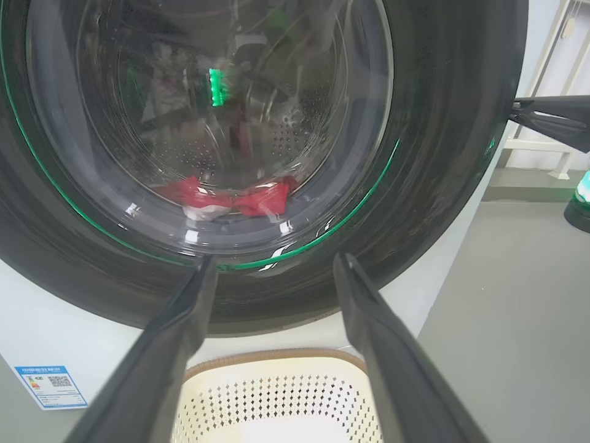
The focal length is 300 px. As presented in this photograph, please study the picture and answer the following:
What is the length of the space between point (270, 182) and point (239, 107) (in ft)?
0.302

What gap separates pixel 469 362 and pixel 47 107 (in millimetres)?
789

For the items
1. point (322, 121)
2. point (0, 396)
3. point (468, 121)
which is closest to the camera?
point (468, 121)

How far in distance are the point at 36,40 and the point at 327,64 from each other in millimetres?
248

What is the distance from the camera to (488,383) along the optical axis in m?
0.574

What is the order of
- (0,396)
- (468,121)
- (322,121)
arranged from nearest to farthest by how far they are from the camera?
1. (468,121)
2. (322,121)
3. (0,396)

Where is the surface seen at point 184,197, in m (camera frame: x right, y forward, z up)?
(-0.137, 0.364, 0.030)

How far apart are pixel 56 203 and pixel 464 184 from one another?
15.02 inches

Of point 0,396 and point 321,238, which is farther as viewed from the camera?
point 0,396

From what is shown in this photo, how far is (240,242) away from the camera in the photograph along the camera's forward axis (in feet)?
1.139

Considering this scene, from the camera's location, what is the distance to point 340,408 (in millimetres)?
461

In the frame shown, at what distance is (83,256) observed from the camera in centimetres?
27.6

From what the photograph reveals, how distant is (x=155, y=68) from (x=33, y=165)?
0.145 m

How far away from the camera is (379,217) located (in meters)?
0.311

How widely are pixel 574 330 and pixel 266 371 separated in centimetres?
75.7

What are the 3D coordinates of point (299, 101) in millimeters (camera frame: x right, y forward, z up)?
(4, 322, 126)

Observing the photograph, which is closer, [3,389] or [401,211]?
[401,211]

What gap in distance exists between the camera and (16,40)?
0.700ft

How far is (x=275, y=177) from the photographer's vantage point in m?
0.367

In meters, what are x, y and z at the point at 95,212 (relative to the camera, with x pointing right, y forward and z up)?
(-0.204, 0.292, 0.009)

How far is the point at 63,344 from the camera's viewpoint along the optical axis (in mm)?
357

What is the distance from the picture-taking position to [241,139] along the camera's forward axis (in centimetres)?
34.3
